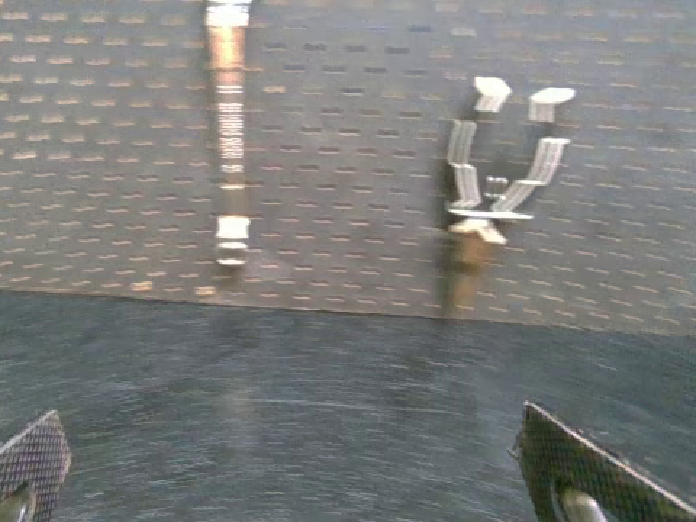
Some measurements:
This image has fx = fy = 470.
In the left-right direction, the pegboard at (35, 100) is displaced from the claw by 18.7 cm left.
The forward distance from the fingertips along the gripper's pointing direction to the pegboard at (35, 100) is 25.6 cm.
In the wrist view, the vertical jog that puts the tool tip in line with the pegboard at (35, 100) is 3.0 cm up.
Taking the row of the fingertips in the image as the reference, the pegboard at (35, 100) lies above it.
